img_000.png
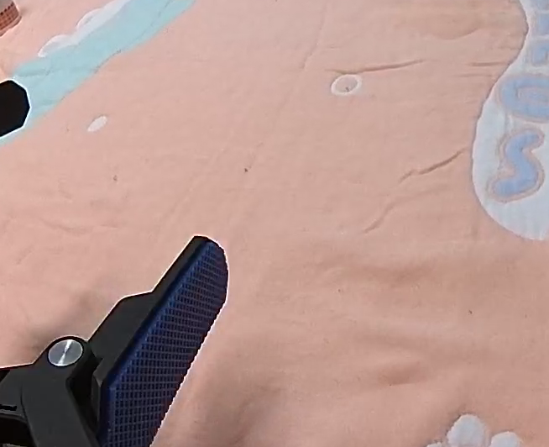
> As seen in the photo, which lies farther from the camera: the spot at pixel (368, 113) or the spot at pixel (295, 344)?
spot at pixel (368, 113)
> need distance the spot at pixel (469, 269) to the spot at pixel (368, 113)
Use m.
0.149
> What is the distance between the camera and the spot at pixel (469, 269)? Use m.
0.251
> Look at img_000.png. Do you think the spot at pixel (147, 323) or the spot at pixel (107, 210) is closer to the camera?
spot at pixel (147, 323)
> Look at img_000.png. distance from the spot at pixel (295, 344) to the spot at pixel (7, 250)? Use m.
0.253
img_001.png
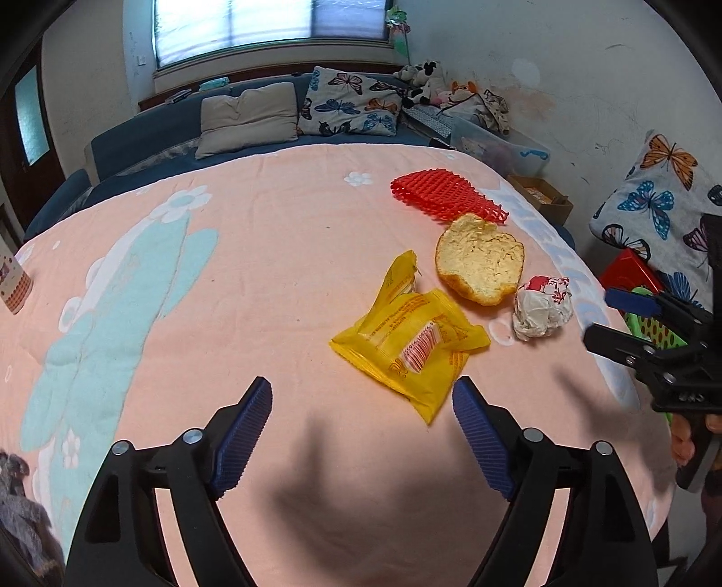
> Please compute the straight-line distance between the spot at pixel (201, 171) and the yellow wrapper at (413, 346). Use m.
0.452
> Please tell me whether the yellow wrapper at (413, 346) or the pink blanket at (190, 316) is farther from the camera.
pink blanket
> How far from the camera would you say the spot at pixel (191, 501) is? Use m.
0.045
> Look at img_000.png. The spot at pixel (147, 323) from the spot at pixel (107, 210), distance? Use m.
0.295
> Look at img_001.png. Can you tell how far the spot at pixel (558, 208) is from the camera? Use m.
0.837
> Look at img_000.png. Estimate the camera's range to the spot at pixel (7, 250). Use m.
0.374
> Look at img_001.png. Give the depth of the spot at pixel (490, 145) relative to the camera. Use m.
0.895
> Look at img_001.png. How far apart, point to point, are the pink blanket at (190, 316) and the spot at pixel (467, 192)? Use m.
0.345
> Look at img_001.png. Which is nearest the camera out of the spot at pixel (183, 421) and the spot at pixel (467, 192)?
spot at pixel (183, 421)
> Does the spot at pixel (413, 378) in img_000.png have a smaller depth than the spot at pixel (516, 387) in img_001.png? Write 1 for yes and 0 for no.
0
